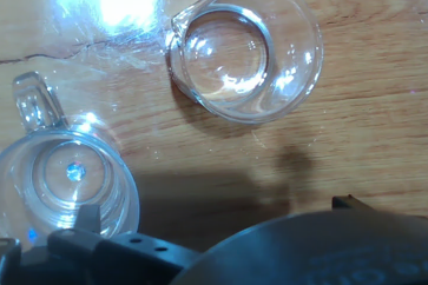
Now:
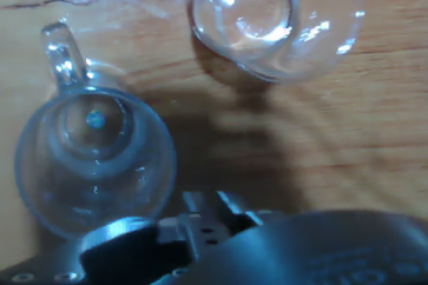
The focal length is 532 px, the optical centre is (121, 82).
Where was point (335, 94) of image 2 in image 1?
[321, 142]
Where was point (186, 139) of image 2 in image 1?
[171, 191]
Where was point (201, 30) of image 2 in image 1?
[180, 79]
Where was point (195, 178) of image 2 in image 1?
[177, 231]
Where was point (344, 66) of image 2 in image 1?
[328, 112]
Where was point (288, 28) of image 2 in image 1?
[264, 74]
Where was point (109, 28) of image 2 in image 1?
[88, 81]
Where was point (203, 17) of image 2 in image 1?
[181, 66]
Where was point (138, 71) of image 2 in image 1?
[119, 122]
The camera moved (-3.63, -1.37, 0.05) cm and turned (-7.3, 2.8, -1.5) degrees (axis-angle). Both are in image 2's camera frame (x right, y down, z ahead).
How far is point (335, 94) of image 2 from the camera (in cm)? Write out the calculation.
Match in image 1: (321, 142)
Lens distortion: small
Corrected for the turn = (321, 142) rotated by (7.3, -2.8, 1.5) degrees = (290, 78)
Disparity in x = 290 - 335 = -45 px
Pixels from centre = 290 - 121 = 169 px
Depth = (focal length * move right - pixels from centre * move ahead) / disparity = (532 * (-3.63) - 169 * 0.05) / (-45) = (-1931.16 - 8.45) / (-45) = -1939.61 / (-45) = 43.1 cm
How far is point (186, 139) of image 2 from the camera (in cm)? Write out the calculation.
Match in image 1: (171, 191)
Lens distortion: small
Corrected for the turn = (171, 191) rotated by (7.3, -2.8, 1.5) degrees = (142, 122)
Disparity in x = 142 - 186 = -44 px
Pixels from centre = 142 - 121 = 21 px
Depth = (focal length * move right - pixels from centre * move ahead) / disparity = (532 * (-3.63) - 21 * 0.05) / (-44) = (-1931.16 - 1.05) / (-44) = -1932.21 / (-44) = 43.9 cm
